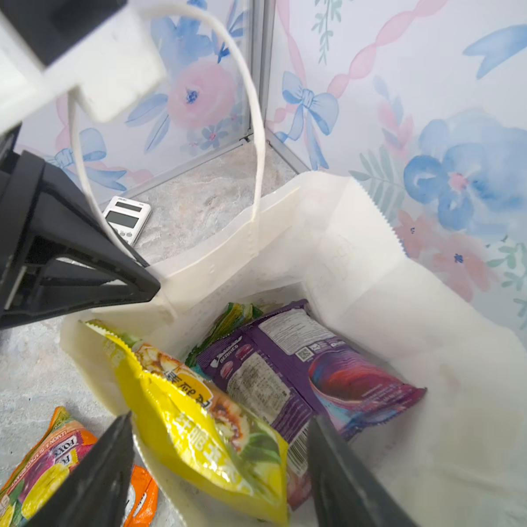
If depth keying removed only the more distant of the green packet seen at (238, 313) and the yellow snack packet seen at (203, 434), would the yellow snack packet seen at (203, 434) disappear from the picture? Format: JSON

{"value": "no"}

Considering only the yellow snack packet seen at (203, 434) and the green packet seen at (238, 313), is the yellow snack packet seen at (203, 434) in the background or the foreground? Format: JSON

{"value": "the foreground"}

